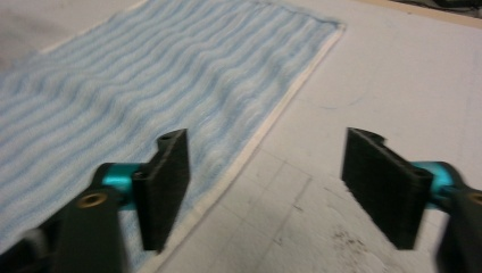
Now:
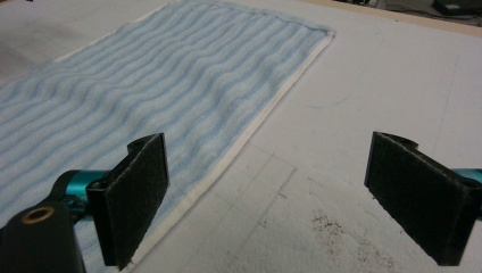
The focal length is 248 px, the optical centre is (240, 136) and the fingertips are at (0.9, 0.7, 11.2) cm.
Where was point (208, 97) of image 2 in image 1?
[212, 95]
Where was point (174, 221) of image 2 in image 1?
[179, 239]
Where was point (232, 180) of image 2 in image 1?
[242, 191]
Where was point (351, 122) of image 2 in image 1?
[368, 125]
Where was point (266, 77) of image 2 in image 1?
[274, 73]
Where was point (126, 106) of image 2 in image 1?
[122, 105]
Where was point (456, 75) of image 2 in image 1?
[475, 74]
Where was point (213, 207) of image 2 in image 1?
[222, 222]
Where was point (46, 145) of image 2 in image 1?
[31, 149]
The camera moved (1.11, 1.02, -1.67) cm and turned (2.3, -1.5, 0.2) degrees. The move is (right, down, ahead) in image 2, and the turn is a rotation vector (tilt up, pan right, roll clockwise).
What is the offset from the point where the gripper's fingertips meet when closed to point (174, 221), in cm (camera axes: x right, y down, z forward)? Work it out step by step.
Same point in image 1: (179, 239)
Lens distortion: small
With the camera's turn undone = (179, 239) rotated by (-2.3, 1.5, -0.2) degrees = (185, 250)
Shift in y = 250 - 221 = 29 px
Pixels from centre = 250 - 136 = 114 px
Depth = (focal length · move down - pixels from centre · move ahead) / shift = (248 · 1.02 - 114 · (-1.67)) / 29 = (252.96 - (-190.38)) / 29 = 443.34 / 29 = 15.3 cm
Right of the camera = (x - centre x) · depth / focal length = (174 - 240) · 15.3 / 248 = -4.1 cm
Down from the camera = (y - centre y) · depth / focal length = (221 - 136) · 15.3 / 248 = 5.2 cm
Offset = (right, down, depth) - fingertips = (-4.1, 5.2, 15.3) - (0.9, 0.7, 11.2) = (-5.0, 4.5, 4.1) cm
Would the fingertips close on that exact spot? no
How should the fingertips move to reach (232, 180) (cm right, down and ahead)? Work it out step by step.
Same point in image 1: (242, 191)
Lens distortion: small
With the camera's turn undone = (242, 191) rotated by (-2.3, 1.5, -0.2) degrees = (249, 202)
Shift in y = 202 - 180 = 22 px
Pixels from centre = 202 - 136 = 66 px
Depth = (focal length · move down - pixels from centre · move ahead) / shift = (248 · 1.02 - 66 · (-1.67)) / 22 = (252.96 - (-110.22)) / 22 = 363.18 / 22 = 16.5 cm
Right of the camera = (x - centre x) · depth / focal length = (232 - 240) · 16.5 / 248 = -0.5 cm
Down from the camera = (y - centre y) · depth / focal length = (180 - 136) · 16.5 / 248 = 2.9 cm
Offset = (right, down, depth) - fingertips = (-0.5, 2.9, 16.5) - (0.9, 0.7, 11.2) = (-1.4, 2.2, 5.3) cm
Would the fingertips close on that exact spot? no
